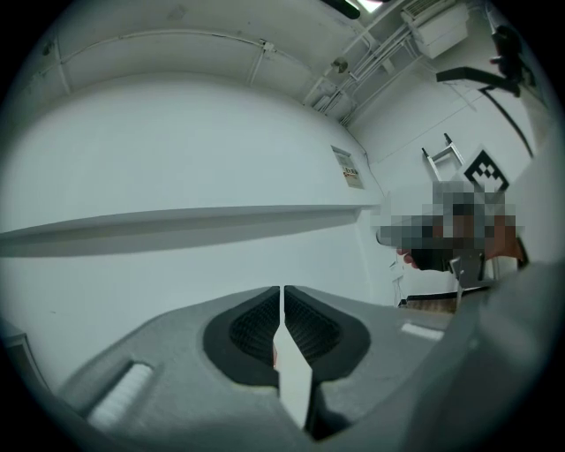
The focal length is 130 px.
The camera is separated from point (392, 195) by 1534 mm.
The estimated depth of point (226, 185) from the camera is 615 mm.
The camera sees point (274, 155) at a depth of 830 mm.
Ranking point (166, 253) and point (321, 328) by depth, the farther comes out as point (166, 253).
